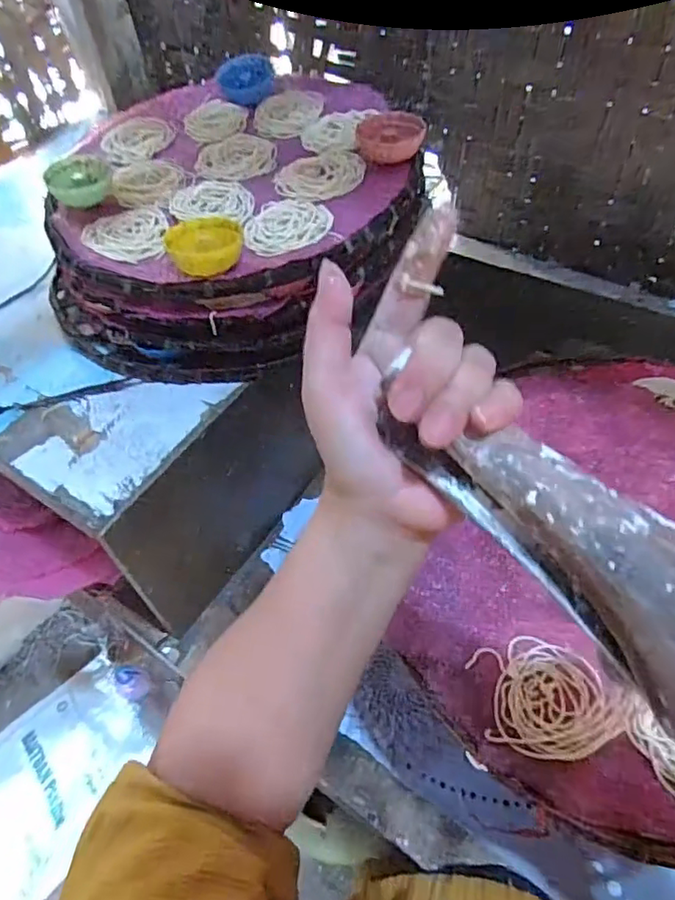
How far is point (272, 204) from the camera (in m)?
0.514
